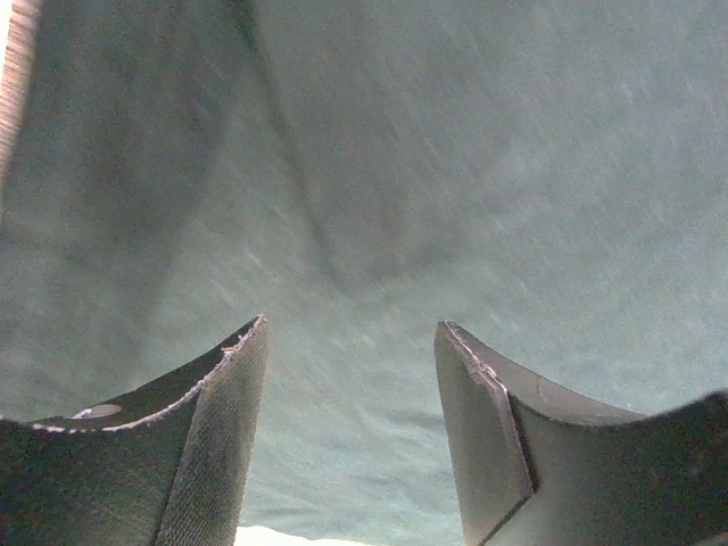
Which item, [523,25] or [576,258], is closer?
[523,25]

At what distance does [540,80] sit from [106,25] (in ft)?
0.47

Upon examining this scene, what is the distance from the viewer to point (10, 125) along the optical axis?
145 millimetres

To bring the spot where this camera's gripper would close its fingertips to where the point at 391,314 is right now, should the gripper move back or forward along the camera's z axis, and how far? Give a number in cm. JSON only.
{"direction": "forward", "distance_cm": 5.0}

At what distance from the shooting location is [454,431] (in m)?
0.12

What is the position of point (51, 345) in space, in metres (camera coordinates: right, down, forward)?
(-0.135, 0.030, 0.190)

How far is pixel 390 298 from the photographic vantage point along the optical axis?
0.20 m

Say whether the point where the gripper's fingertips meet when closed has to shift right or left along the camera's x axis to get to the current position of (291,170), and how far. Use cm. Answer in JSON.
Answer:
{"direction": "left", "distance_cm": 2.3}

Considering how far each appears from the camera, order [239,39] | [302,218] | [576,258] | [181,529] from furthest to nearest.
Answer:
[576,258] > [302,218] > [239,39] > [181,529]

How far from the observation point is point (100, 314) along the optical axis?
0.18 m

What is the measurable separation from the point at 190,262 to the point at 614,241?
0.18m

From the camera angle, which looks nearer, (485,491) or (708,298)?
(485,491)

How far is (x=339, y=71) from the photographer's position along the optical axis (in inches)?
5.79

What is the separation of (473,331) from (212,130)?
5.51 inches

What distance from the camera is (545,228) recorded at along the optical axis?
18.5cm

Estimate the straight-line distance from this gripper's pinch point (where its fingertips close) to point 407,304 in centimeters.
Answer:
5.3

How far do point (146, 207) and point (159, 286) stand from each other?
3.4 cm

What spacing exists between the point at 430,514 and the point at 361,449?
8.2 cm

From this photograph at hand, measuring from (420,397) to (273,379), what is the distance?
2.93 inches

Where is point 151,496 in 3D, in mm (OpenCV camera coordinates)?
(-31, 32, 65)

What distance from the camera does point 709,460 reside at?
0.04 metres

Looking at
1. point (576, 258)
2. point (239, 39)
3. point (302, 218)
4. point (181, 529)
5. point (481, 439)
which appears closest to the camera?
point (181, 529)

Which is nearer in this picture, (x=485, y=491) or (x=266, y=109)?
(x=485, y=491)

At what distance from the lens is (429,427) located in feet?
0.79

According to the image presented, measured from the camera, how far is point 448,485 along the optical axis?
26.8 centimetres

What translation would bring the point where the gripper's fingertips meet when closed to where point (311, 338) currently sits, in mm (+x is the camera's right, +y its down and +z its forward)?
(-21, 10, 52)

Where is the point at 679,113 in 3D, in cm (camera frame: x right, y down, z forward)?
(11.8, -6.1, 16.6)
